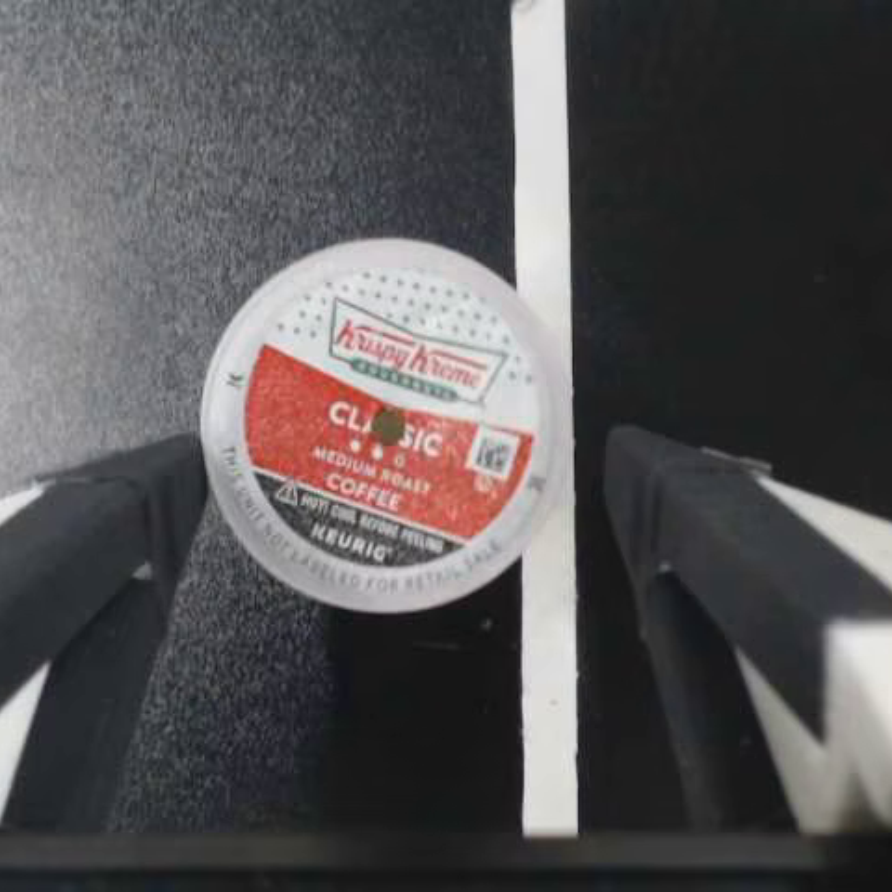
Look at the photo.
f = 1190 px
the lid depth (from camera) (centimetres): 16
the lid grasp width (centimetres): 5
